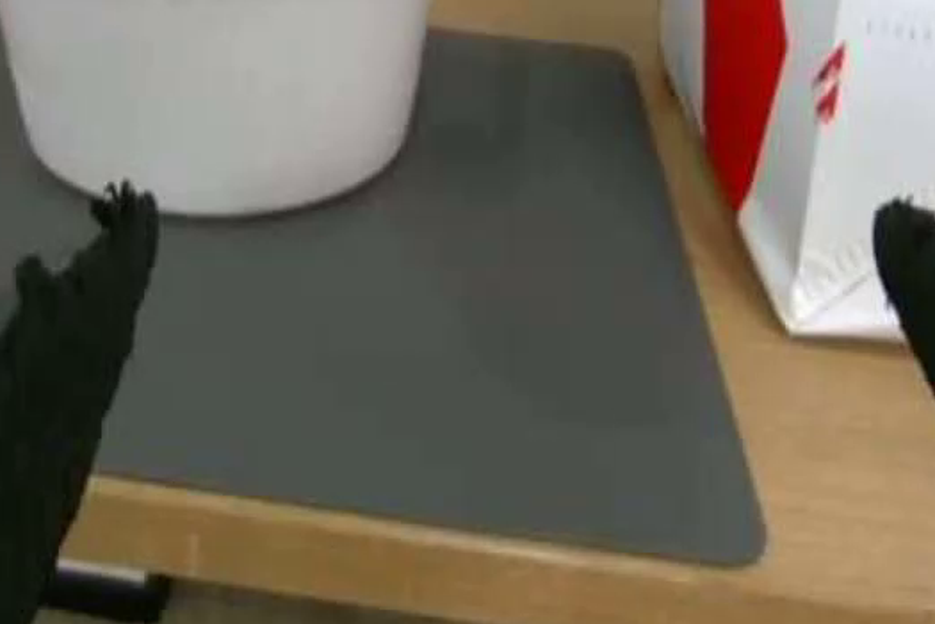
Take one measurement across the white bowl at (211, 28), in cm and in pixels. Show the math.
True size: about 17.9 cm
Endpoints: (2, 23), (422, 34)
Size in the image = sqrt((422 - 2)^2 + (34 - 23)^2) = 420 px
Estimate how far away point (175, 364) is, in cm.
30.6
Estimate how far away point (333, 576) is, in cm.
27.0
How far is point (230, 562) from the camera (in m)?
0.27
